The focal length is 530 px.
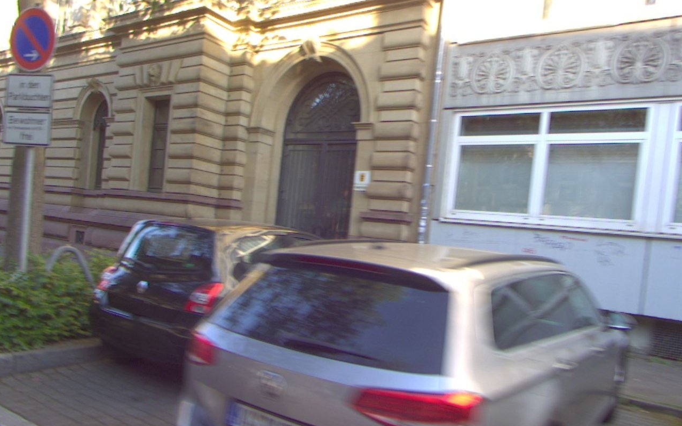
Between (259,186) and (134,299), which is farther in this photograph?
(259,186)

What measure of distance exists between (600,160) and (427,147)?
9.39ft

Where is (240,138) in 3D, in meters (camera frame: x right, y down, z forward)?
(-2.22, -1.59, 12.09)

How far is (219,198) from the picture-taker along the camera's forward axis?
12229mm

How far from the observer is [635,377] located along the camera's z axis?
20.1 feet

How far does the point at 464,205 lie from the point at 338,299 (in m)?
7.49

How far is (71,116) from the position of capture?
50.5ft

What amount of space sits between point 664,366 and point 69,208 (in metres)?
14.7

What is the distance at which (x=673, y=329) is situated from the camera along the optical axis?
23.9 feet

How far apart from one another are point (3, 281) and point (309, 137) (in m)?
9.64

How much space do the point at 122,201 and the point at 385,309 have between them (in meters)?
12.2

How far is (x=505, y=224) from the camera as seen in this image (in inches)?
346

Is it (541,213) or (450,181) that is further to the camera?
(450,181)

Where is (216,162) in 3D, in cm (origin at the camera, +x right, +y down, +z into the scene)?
(-279, -109, 1222)

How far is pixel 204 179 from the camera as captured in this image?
11.9 meters

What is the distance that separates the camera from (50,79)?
526 centimetres

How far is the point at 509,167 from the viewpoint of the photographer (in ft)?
29.6

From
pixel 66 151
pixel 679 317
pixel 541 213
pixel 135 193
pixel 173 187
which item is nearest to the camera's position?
pixel 679 317

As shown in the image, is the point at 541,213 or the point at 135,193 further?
the point at 135,193

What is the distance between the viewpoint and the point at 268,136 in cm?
1222

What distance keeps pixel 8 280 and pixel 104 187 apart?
9.54 meters

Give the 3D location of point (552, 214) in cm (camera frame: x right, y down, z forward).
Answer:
(344, 3, 843)

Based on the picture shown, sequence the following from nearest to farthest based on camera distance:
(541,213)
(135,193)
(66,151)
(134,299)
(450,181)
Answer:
(134,299), (541,213), (450,181), (135,193), (66,151)
